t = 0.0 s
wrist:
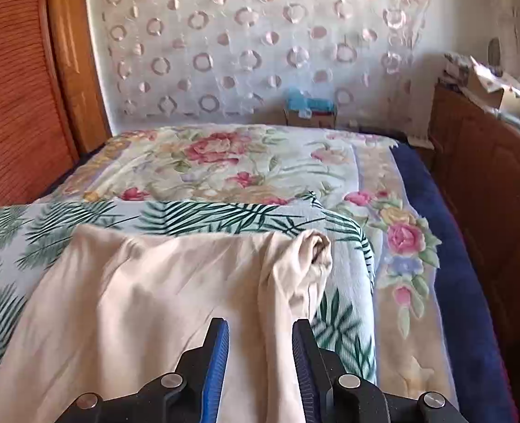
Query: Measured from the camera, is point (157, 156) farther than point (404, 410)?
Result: yes
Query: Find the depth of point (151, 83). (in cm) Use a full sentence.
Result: The camera is separated from point (151, 83) by 181.3 cm.
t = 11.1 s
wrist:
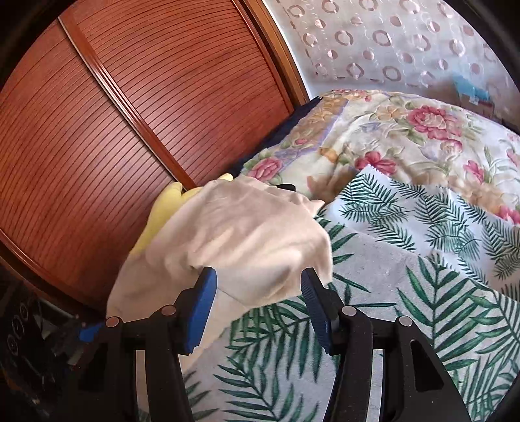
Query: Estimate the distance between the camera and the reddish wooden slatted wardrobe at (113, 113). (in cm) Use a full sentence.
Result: The reddish wooden slatted wardrobe at (113, 113) lies at roughly 46.1 cm from the camera.
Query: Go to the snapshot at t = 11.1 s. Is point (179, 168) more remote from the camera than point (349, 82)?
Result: no
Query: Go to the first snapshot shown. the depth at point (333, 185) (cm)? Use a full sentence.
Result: The scene depth at point (333, 185) is 82.1 cm.
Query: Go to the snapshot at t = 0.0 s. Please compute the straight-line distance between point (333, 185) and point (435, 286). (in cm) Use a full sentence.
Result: The segment joining point (333, 185) and point (435, 286) has a length of 42.0 cm.
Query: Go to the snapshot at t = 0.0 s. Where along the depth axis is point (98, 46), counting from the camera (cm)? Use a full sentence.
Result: The range from the camera to point (98, 46) is 164.3 cm.
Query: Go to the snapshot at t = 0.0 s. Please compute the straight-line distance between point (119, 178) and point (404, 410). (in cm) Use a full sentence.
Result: The straight-line distance between point (119, 178) and point (404, 410) is 104.9 cm.
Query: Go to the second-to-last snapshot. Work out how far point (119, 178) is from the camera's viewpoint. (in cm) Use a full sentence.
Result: The distance between the lens and point (119, 178) is 93.7 cm.
